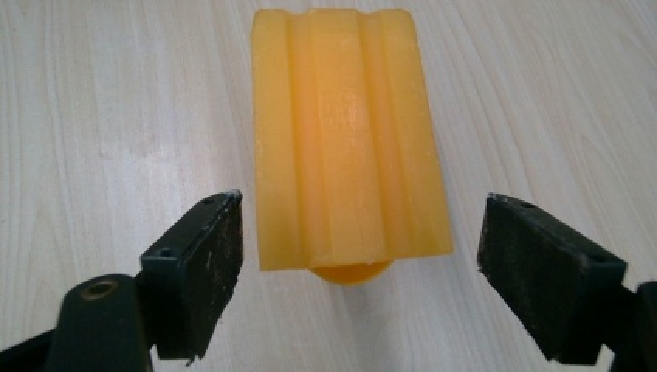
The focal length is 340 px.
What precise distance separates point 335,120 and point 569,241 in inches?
3.39

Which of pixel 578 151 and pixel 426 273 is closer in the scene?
pixel 426 273

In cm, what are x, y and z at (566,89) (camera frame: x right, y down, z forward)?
(17.4, -7.1, 24.4)

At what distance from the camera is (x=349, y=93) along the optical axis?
0.439ft

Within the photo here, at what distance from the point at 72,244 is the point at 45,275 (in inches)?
0.81

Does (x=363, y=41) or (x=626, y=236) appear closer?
(x=363, y=41)

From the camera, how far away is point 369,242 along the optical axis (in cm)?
12.1

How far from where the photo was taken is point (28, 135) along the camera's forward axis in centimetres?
20.6

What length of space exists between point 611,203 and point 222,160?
26.0cm

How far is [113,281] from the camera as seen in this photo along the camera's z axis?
0.212ft

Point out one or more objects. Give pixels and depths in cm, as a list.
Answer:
- toy (347, 140): 12.9 cm

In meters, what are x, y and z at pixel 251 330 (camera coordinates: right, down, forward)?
(-0.043, 0.082, 0.190)

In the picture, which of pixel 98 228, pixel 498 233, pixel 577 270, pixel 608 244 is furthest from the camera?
pixel 608 244

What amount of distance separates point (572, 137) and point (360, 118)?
191 mm

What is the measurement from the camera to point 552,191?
0.737 feet

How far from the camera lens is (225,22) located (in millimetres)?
237

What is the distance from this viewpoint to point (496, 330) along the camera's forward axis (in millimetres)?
201

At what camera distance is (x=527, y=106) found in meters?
0.238
